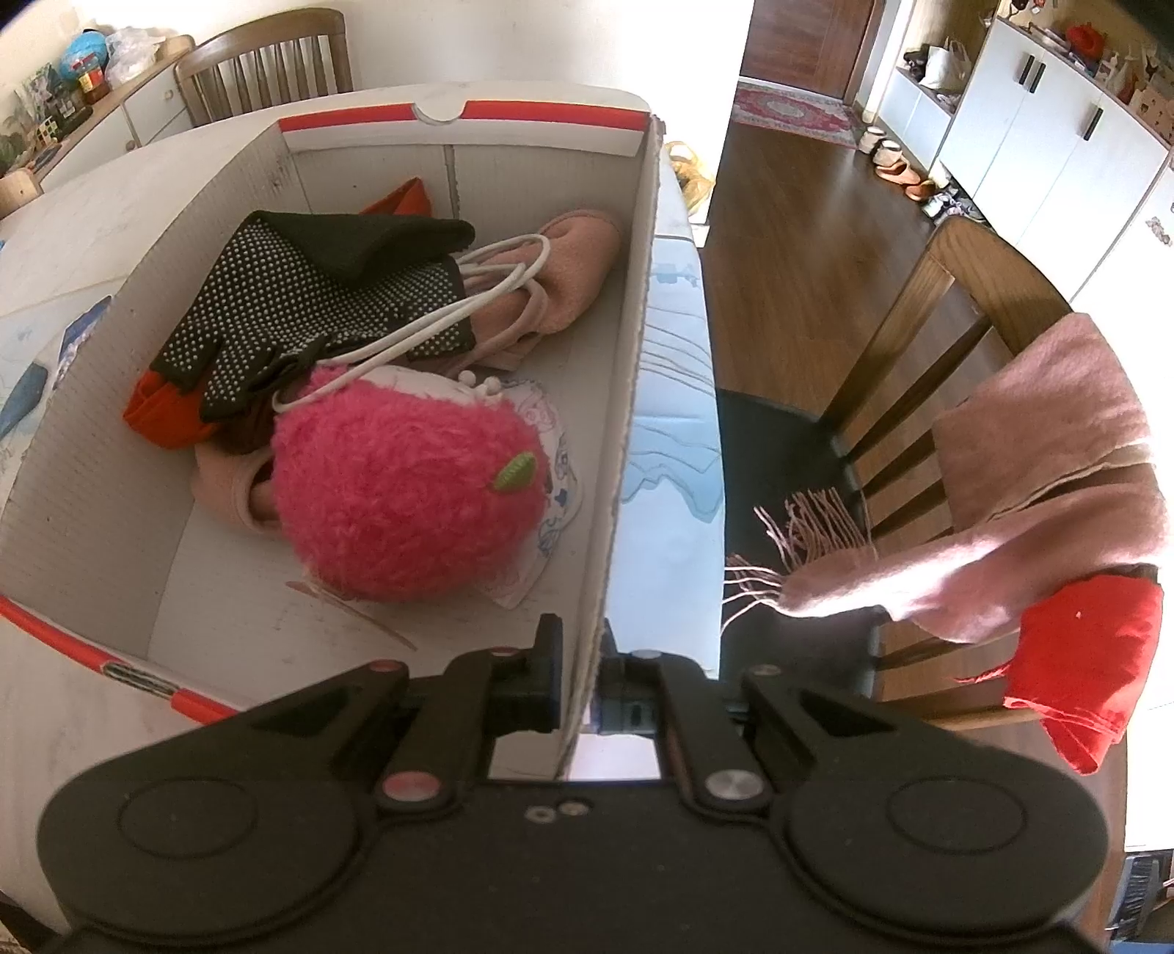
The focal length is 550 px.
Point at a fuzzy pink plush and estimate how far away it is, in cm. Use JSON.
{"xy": [389, 505], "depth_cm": 14.6}
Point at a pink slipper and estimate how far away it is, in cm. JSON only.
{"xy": [230, 485], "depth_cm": 19.6}
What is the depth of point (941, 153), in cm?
159.7
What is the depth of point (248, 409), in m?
0.187
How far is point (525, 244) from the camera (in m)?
0.229
